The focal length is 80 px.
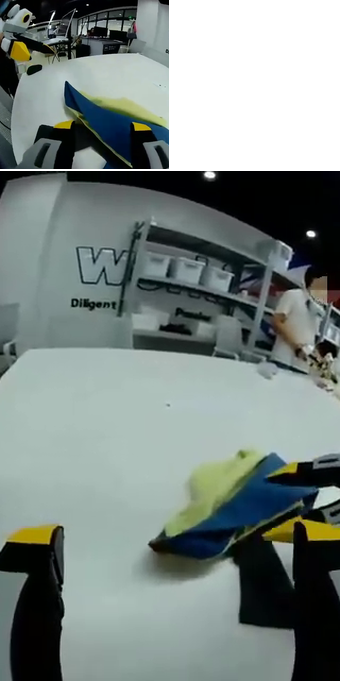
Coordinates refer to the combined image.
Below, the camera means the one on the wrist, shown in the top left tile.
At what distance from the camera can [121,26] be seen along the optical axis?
2.65 m

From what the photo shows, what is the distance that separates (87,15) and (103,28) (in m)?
3.44

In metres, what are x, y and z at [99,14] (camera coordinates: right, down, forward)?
(0.587, -4.116, 3.532)

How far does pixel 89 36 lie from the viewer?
2.67m

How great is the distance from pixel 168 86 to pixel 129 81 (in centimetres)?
24.3

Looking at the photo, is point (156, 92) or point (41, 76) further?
point (41, 76)

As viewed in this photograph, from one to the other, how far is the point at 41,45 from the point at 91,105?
0.685ft

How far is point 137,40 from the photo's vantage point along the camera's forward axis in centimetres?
165.0

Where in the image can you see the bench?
[127, 77]

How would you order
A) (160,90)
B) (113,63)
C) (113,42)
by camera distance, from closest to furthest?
(160,90) → (113,63) → (113,42)

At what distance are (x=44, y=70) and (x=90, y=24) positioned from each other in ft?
18.34

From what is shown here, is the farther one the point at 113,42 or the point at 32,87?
the point at 113,42

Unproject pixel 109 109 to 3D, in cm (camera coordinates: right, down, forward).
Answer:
(4.8, 5.0, 15.5)

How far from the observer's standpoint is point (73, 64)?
0.44 metres

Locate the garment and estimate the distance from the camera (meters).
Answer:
(116, 122), 0.128 meters

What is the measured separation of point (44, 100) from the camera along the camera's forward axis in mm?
227

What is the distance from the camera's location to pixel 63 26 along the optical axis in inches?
21.02

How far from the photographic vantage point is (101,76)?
1.082 ft

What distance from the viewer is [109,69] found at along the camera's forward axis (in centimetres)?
38.4
